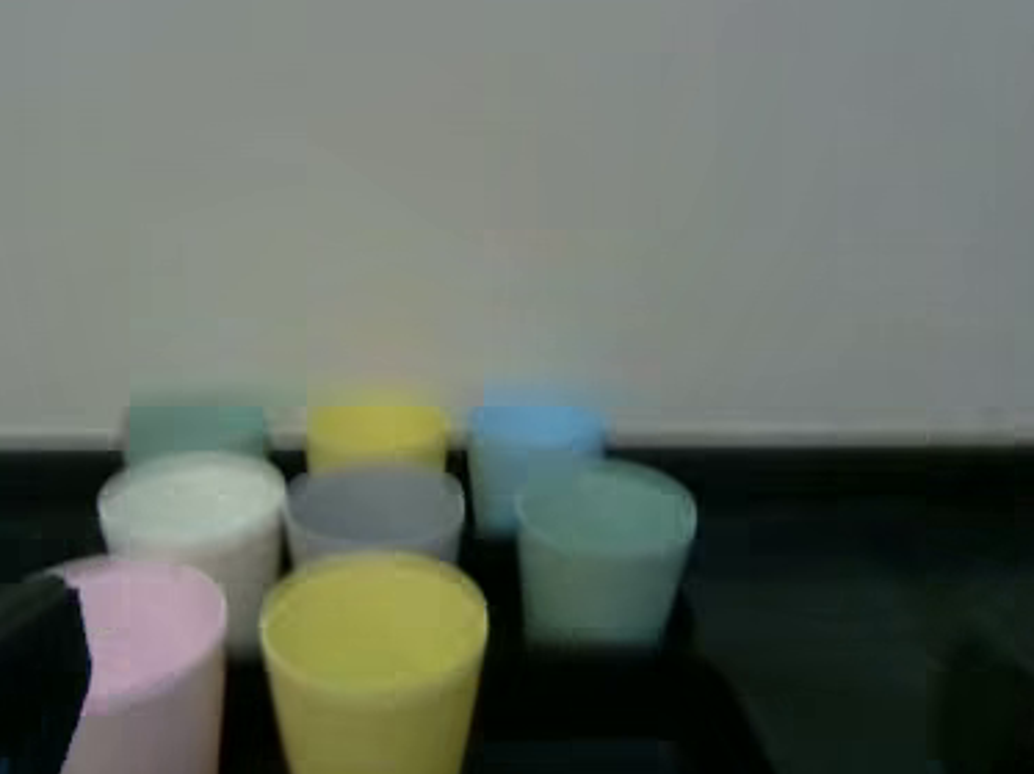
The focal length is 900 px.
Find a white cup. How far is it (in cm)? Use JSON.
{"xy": [186, 507], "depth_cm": 39.5}
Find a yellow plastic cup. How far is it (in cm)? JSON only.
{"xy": [377, 617], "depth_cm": 32.3}
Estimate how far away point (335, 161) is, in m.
0.463
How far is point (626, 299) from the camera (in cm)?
50.2
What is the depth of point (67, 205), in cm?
46.4
